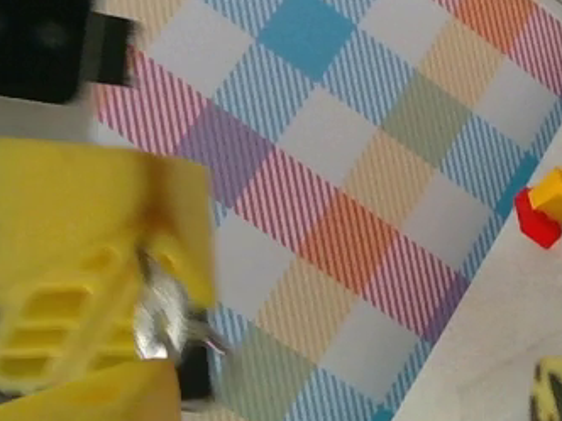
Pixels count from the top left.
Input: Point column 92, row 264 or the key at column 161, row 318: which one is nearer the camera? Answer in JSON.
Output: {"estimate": "point column 92, row 264"}
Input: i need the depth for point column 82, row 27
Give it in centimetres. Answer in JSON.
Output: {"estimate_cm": 20.0}
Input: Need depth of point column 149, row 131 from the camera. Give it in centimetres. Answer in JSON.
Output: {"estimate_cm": 72.6}
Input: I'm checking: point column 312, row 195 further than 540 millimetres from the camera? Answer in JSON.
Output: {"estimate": true}
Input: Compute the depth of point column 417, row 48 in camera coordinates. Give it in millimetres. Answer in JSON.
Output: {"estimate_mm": 779}
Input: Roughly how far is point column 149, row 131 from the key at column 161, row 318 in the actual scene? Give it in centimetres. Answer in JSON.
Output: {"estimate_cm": 60.1}
